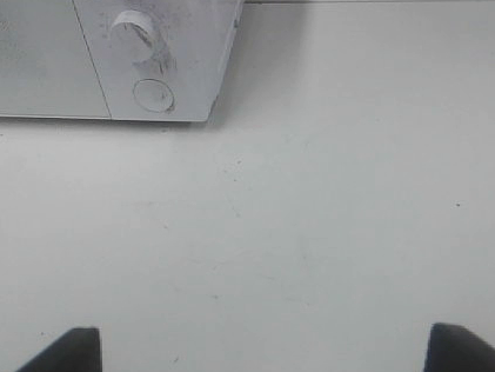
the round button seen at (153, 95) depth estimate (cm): 52
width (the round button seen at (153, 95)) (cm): 4
